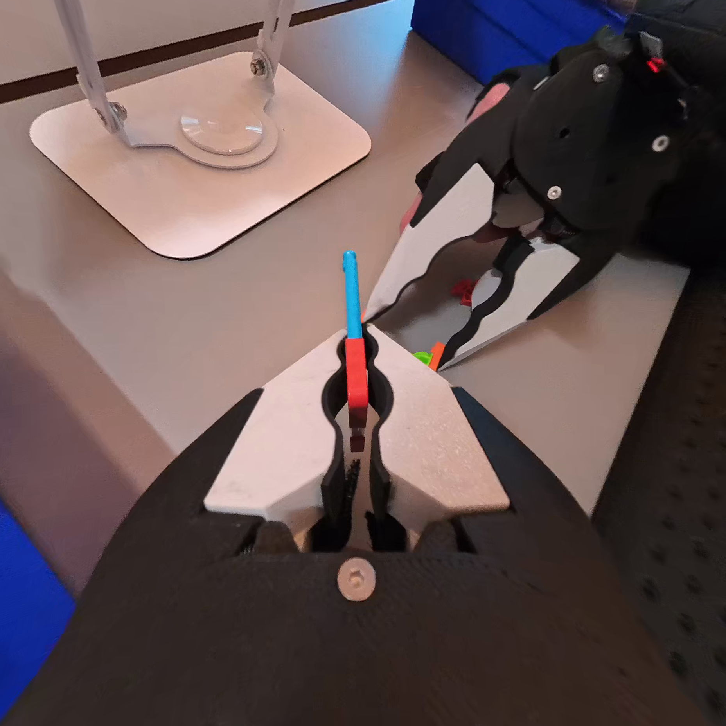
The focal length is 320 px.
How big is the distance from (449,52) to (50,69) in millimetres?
414

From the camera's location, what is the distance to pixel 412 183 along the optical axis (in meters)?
0.292

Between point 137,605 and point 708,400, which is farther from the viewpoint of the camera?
point 708,400

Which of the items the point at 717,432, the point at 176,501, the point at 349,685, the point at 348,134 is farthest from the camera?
the point at 348,134

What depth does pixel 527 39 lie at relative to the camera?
329 millimetres

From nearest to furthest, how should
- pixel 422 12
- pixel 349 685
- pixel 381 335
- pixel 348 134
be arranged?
pixel 349 685 < pixel 381 335 < pixel 348 134 < pixel 422 12

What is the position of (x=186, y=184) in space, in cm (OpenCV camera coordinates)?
(-13.1, -13.4, 23.1)

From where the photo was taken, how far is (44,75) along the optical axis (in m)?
0.244

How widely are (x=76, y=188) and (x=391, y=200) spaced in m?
0.233

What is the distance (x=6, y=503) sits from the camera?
145mm

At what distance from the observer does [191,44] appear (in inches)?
11.71

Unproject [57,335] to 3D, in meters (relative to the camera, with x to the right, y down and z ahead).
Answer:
(-0.174, -0.016, 0.177)

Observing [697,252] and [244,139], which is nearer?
[244,139]

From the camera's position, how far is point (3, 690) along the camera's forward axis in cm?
8.1

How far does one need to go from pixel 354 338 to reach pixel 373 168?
0.246 meters

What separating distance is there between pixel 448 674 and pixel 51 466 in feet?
0.656

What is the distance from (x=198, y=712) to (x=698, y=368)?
0.363m

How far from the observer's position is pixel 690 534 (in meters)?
0.196

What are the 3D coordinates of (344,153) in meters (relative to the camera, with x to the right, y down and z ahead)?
(-0.018, -0.190, 0.282)

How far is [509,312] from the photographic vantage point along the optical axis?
0.184 meters

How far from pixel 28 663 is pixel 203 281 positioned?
185mm

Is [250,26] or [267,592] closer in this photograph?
[267,592]

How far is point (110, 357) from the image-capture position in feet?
0.586
